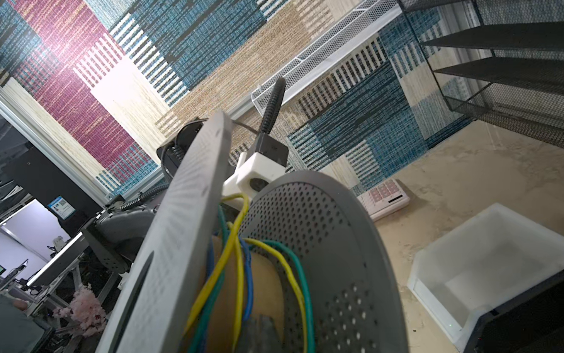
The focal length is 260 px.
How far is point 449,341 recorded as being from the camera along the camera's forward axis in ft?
1.340

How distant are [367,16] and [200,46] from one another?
1.302ft

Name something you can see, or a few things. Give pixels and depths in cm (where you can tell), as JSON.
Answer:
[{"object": "blue cable", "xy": [248, 281]}, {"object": "white bin", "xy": [493, 261], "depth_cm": 45.6}]

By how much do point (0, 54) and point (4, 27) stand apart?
65 mm

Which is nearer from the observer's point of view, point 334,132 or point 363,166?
point 334,132

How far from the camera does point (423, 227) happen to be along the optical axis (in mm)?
581

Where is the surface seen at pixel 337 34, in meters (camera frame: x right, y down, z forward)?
(0.121, -0.300, 0.617)

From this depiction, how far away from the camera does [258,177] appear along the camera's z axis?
0.686 feet

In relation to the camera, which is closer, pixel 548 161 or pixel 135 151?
pixel 548 161

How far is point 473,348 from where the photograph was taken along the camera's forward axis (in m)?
0.348

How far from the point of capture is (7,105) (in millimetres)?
623

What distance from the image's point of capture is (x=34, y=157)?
760 mm

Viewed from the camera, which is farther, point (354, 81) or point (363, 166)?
point (363, 166)

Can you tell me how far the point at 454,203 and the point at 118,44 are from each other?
84.7 centimetres

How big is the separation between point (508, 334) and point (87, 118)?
944 mm

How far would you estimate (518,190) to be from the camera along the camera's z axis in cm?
52.6

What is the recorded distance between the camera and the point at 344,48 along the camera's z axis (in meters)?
0.614

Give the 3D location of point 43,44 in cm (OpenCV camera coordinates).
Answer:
(-59.0, -30.5, 60.0)
